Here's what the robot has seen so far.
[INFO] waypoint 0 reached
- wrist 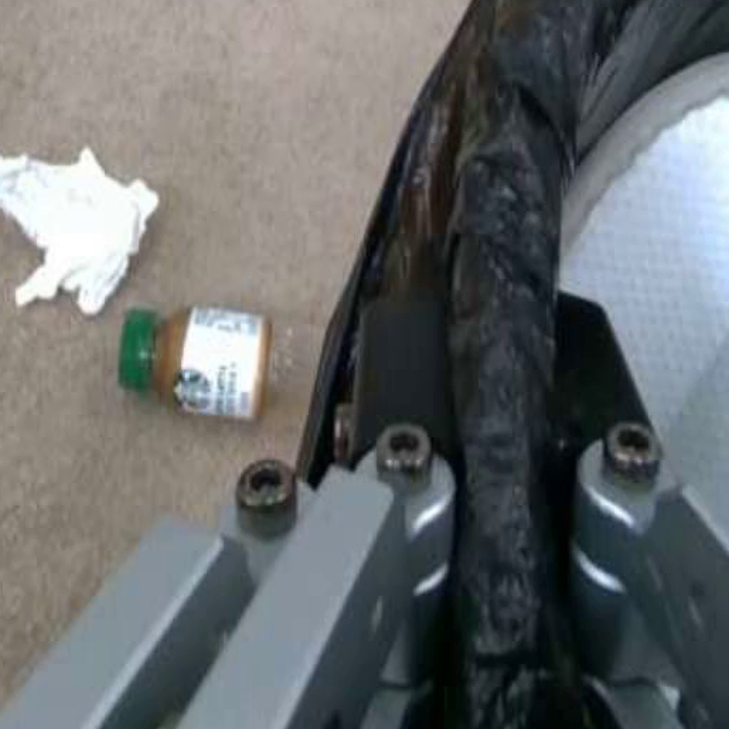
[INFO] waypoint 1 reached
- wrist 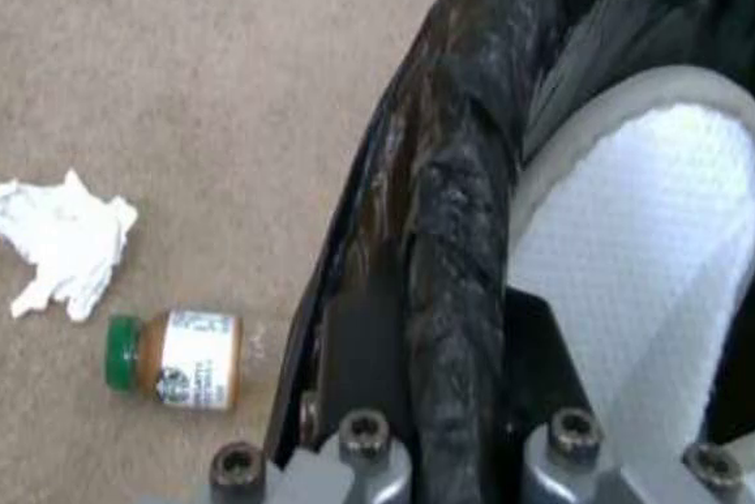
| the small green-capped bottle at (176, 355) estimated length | 0.091 meters |
